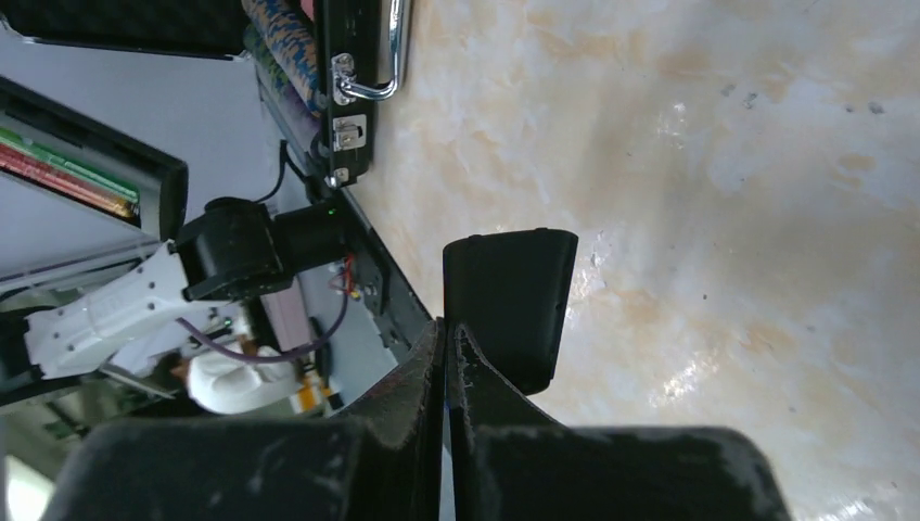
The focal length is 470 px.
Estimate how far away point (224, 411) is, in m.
2.649
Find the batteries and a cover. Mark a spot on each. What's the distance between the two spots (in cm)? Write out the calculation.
Batteries: pixel (67, 179), depth ≈ 12.7 cm
Cover: pixel (510, 305), depth ≈ 14.5 cm
Difference in the image plane ≈ 12.8 cm
Depth difference = 14.5 − 12.7 = 1.8 cm
Straight-line distance = √(difference in the image plane² + depth difference²) = √(12.8² + 1.8²) = 12.9 cm
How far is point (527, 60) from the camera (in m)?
0.198
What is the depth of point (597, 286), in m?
0.205
